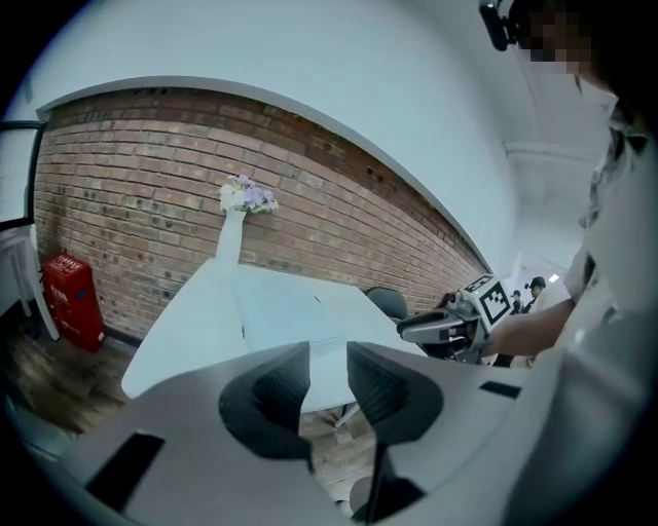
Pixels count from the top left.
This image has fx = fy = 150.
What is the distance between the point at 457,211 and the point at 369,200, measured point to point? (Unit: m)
I get 0.696 meters.

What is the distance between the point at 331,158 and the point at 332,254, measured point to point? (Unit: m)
I get 0.475 meters.

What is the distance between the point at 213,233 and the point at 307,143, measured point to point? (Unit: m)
I get 0.575 meters.

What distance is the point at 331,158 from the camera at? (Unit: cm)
That's 64.5 centimeters.

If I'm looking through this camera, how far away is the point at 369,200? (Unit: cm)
Around 78.9 centimeters.

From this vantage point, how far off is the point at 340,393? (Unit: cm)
About 26.8 centimeters.

